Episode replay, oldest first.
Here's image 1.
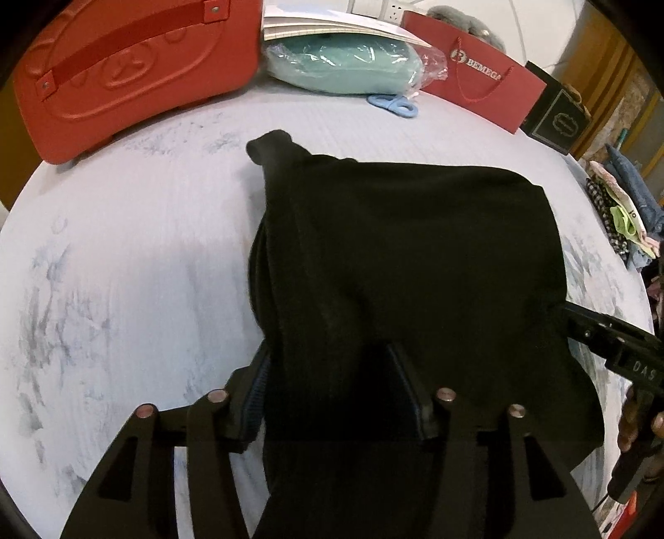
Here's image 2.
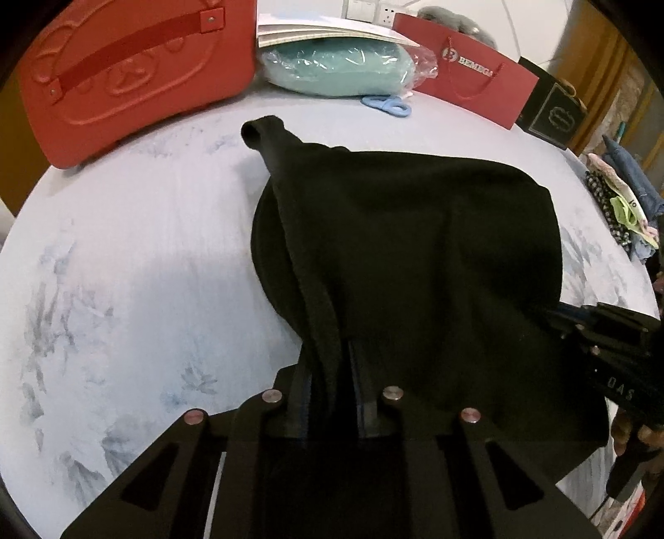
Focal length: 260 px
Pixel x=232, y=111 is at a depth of 24 centimeters.
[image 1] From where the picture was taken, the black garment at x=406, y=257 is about 14 centimeters away.
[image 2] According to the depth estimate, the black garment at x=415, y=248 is 15 centimeters from the camera.
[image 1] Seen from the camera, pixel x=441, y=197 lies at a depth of 16 centimeters.
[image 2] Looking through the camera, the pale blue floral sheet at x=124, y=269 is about 14 centimeters away.
